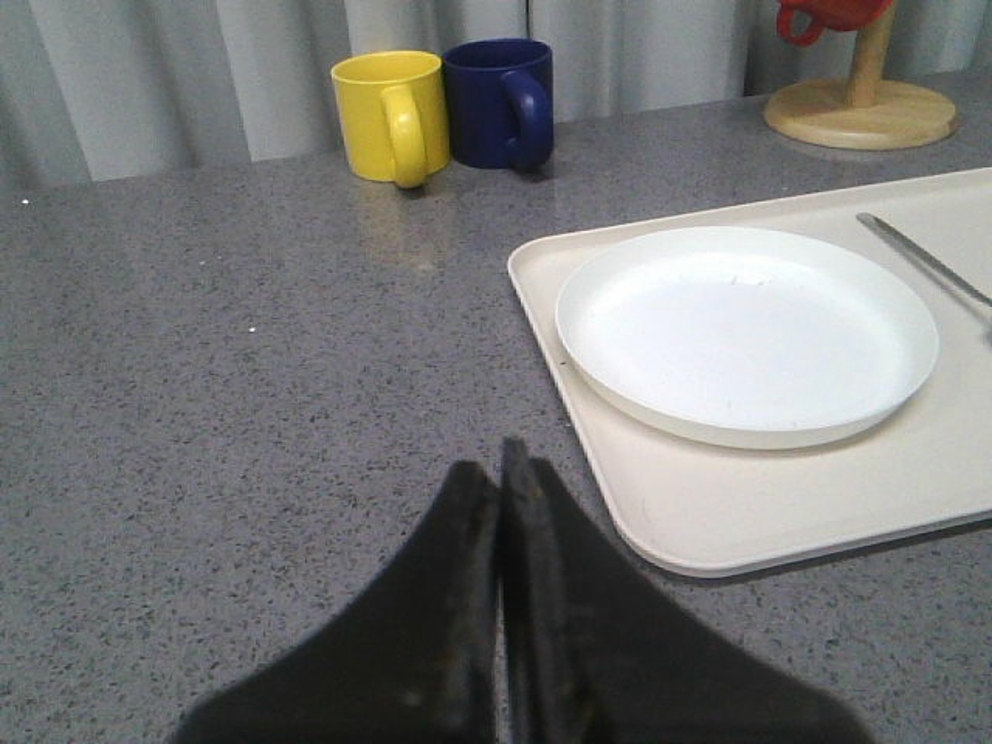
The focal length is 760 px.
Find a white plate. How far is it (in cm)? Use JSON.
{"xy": [732, 337], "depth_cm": 40.8}
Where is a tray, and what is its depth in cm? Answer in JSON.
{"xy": [707, 510], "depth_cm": 31.4}
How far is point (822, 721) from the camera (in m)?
0.057
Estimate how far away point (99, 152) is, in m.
0.651
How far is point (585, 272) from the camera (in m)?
0.447
